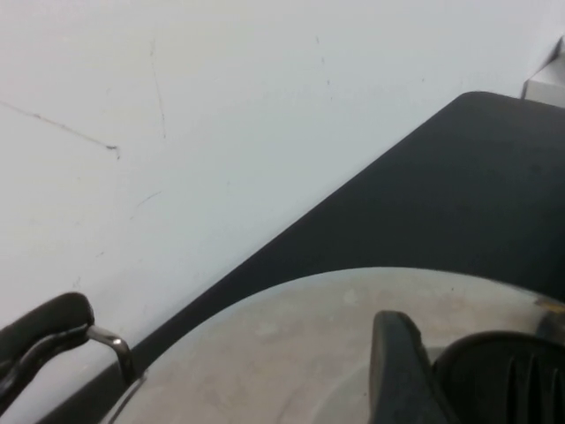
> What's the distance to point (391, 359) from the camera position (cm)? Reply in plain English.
The depth is 8.9 cm.
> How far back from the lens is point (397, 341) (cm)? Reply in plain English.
It's about 9.6 cm away.
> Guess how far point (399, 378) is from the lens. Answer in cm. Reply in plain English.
Roughly 8.3 cm.
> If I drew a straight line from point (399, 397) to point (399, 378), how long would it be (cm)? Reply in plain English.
I get 0.6 cm.
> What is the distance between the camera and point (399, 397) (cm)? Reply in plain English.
Maybe 7.8 cm.
